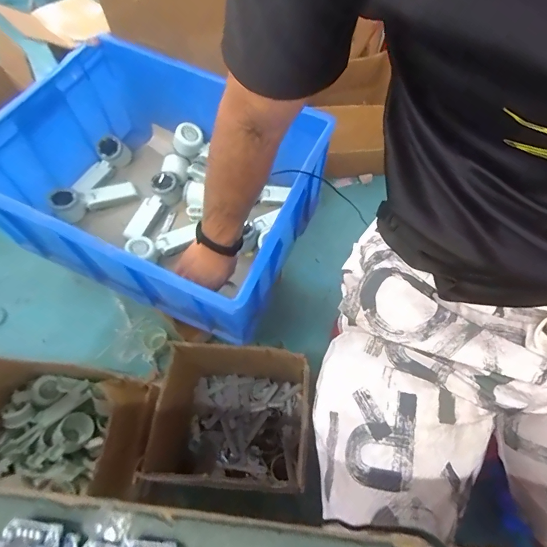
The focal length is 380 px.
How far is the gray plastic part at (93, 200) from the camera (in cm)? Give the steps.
Edges: (51, 206), (138, 197)
Real size ≈ 18.8 cm
Size in the image = √((138 - 51)² + (206 - 197)²) = 87 px
Depth = focal length · real size / size in the image = 380 · 18.8 / 87 = 82.1 cm
